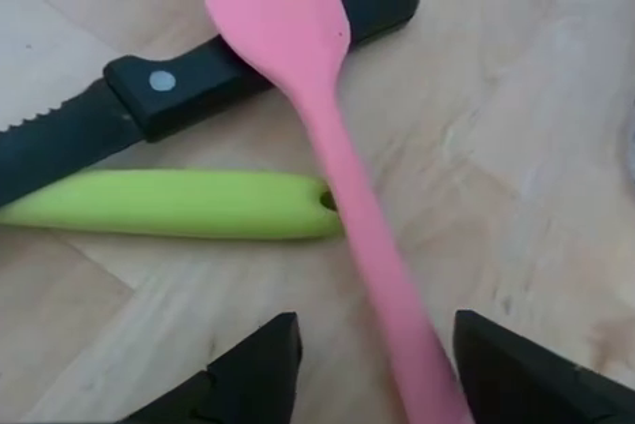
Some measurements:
Q: Would 'it's to the left of the green utensil at (164, 205)' be a correct hint for locating the pink spatula at (353, 205) in this photo?
A: No.
Q: To stop the green utensil at (164, 205) from being pushed sideways into the pink spatula at (353, 205), which side of the green utensil at (164, 205) should a stopper go on, left or right, as the camera sees it?
A: Right.
